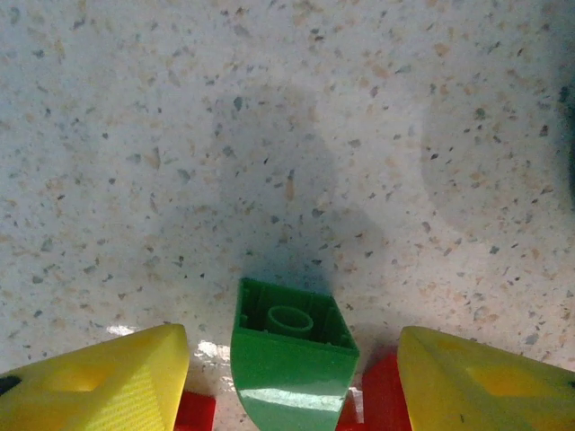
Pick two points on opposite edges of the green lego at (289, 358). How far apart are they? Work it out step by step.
Physical size ≈ 3.1 cm
Edge pixels: (230, 350), (355, 369)
Size in the image = √((355 - 230)² + (369 - 350)²) = 126 px
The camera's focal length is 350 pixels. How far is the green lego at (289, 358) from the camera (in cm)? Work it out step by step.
Depth = focal length · physical size / size in the image = 350 · 3.1 / 126 = 8.6 cm
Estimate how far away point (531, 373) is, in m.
0.065
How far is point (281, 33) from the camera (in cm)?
9.7
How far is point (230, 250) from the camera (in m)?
0.109
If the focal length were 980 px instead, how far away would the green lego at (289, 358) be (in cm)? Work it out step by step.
Depth = focal length · physical size / size in the image = 980 · 3.1 / 126 = 24.1 cm
